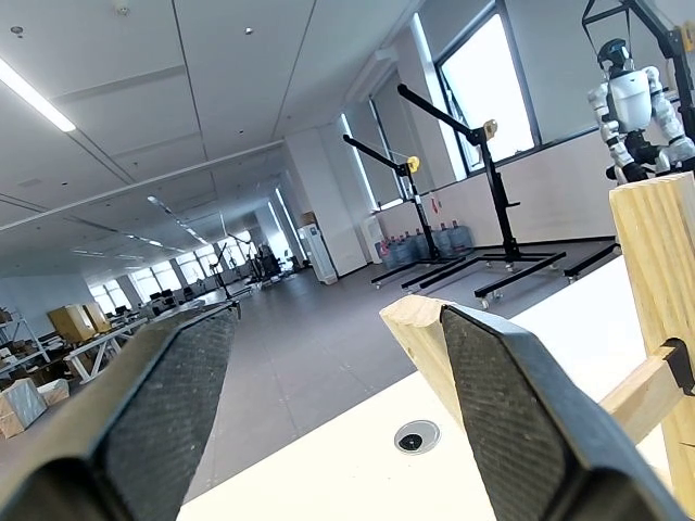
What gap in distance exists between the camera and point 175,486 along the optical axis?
0.066 m

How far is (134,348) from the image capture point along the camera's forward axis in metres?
0.065

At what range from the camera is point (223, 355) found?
0.090 metres

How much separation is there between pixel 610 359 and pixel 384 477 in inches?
12.22

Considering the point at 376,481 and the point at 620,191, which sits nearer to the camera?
the point at 620,191

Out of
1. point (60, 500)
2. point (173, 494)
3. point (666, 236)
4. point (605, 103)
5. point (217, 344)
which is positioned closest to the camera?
point (60, 500)

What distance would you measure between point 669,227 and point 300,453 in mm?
458

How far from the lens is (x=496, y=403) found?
0.070 meters

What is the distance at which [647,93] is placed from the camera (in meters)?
1.628

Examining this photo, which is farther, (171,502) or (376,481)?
(376,481)

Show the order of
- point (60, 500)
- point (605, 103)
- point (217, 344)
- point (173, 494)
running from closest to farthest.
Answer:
point (60, 500)
point (173, 494)
point (217, 344)
point (605, 103)

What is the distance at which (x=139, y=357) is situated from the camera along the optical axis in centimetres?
6.2

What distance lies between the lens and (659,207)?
18.5 centimetres

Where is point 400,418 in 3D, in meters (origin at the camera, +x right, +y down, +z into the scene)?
(0.072, 0.183, 0.450)

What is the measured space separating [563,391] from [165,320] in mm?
82

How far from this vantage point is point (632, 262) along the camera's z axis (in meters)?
0.202

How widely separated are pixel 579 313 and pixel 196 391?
2.011 ft

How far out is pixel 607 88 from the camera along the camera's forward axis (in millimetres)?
1668

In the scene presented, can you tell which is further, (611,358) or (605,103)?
(605,103)

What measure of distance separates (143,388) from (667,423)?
0.281 meters

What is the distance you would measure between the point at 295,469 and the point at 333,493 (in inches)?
3.20

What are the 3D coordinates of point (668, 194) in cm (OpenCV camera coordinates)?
(17.6, -4.9, 18.0)

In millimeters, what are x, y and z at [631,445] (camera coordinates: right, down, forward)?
(42, 24, 49)
